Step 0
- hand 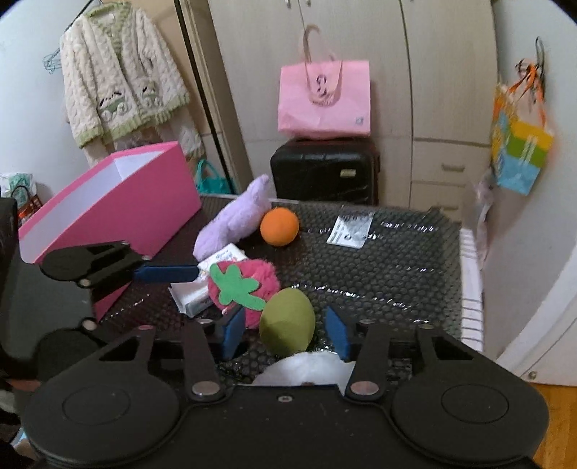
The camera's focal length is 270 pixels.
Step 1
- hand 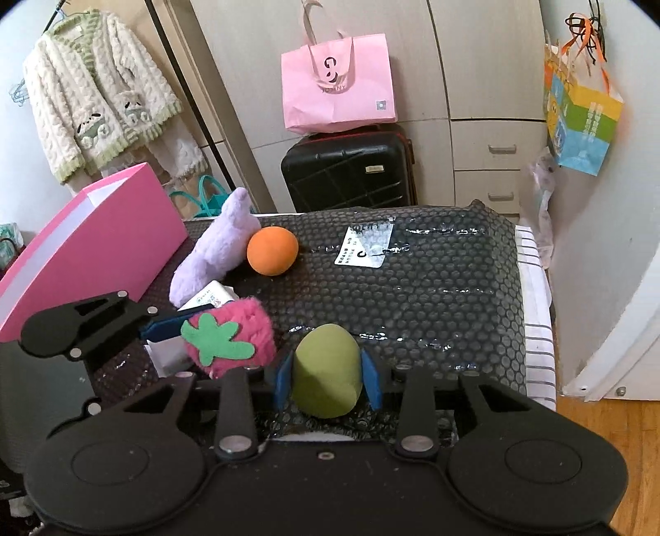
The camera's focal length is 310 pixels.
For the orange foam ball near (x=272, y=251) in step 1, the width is 4 cm.
